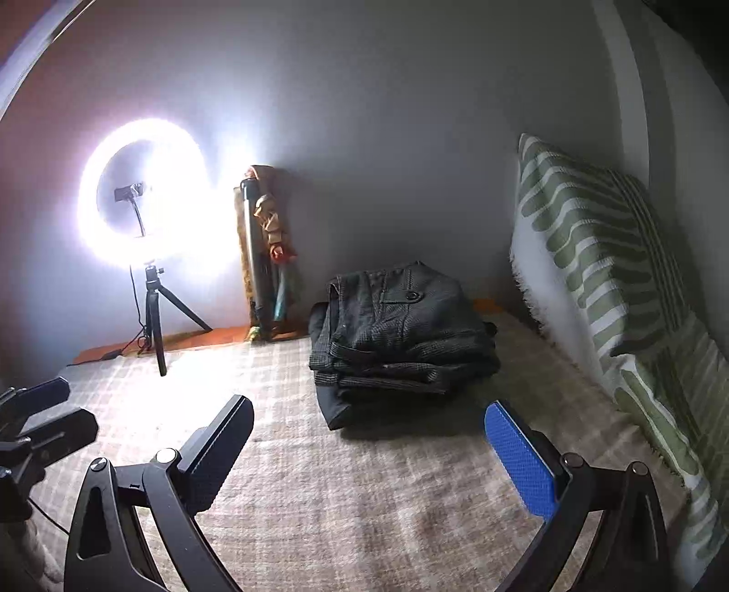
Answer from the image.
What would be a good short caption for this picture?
Gripper jaws face a folded dark garment on a plaid cloth beside a glowing ring light.
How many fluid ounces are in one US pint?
16 fluid ounces
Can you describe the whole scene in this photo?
A folded dark garment sits on a plaid cloth surface against a plain wall, with a glowing ring light on a small tripod and an upright bundle to its left. Green and white patterned fabric is propped along the right side. Black gripper jaws, one showing a blue pad, reach in from the bottom of the frame.
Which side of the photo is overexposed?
The left side
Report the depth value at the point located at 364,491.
around 26.1 centimeters
